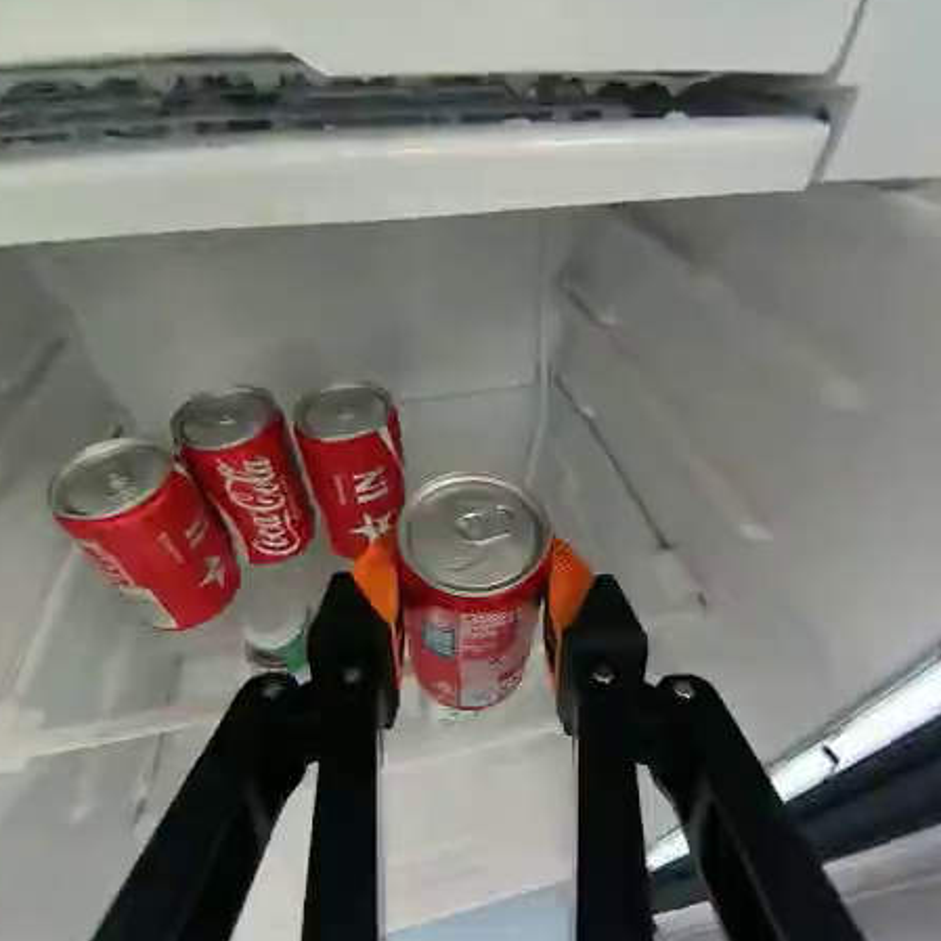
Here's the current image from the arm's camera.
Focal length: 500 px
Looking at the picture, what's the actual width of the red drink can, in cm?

approx. 4.0cm

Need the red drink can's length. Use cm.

approx. 7.6cm

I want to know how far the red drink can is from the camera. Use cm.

approx. 14.6cm

